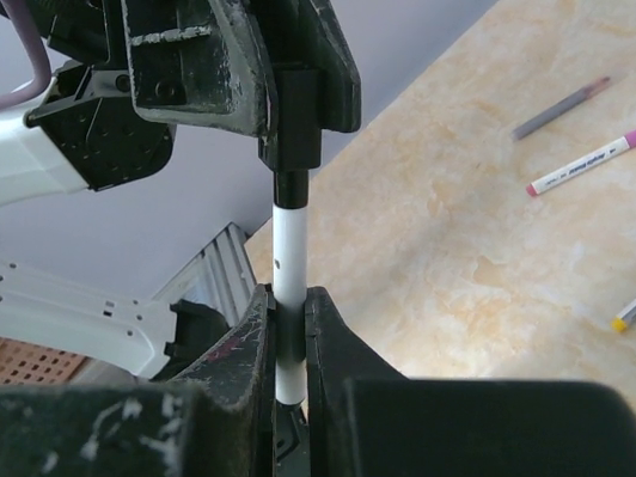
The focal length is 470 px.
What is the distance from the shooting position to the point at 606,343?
1.178ft

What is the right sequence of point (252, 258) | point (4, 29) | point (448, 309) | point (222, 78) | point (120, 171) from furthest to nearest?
point (252, 258) > point (4, 29) > point (448, 309) > point (120, 171) > point (222, 78)

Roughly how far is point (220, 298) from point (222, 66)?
62.1 cm

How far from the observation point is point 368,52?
69.4cm

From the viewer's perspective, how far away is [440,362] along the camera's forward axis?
17.16 inches

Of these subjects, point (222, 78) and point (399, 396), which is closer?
point (399, 396)

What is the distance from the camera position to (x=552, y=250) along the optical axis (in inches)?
16.58

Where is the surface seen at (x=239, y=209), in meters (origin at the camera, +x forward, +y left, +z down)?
(0.783, 0.132, -0.048)

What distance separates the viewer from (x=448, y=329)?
447mm

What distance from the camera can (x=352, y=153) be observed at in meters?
0.68

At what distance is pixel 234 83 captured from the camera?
104 millimetres

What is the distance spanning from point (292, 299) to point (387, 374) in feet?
0.16

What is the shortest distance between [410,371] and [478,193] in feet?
0.66

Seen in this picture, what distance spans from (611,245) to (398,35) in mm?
449

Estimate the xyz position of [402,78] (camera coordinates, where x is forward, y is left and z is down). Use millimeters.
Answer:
(733, -132, -252)

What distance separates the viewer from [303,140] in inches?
4.06

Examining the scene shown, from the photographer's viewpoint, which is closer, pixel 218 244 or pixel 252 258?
pixel 252 258
